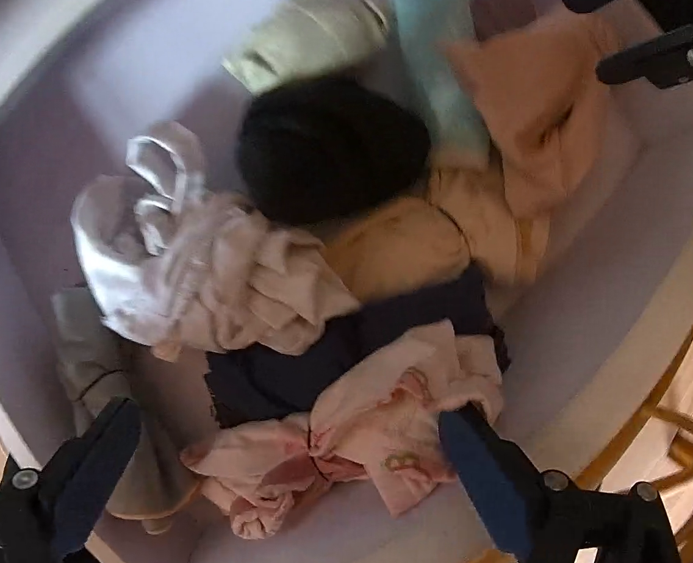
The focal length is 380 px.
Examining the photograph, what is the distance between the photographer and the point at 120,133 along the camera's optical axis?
0.214 m

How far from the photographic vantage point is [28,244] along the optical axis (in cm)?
21.3

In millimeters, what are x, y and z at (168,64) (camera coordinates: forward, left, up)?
(213, 119, 155)

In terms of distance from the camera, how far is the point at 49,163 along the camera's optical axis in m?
0.210

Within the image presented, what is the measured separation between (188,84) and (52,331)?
0.688 feet

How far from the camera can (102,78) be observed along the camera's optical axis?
208mm

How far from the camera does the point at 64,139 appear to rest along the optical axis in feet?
0.688

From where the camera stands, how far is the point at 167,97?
0.215 m

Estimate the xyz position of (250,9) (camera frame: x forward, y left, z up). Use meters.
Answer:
(0.214, 0.061, 0.197)

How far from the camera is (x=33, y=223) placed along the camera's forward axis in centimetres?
21.2

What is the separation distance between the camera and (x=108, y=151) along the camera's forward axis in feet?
0.703

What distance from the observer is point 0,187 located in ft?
0.675

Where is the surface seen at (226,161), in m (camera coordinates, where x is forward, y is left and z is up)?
(0.223, 0.075, 0.077)
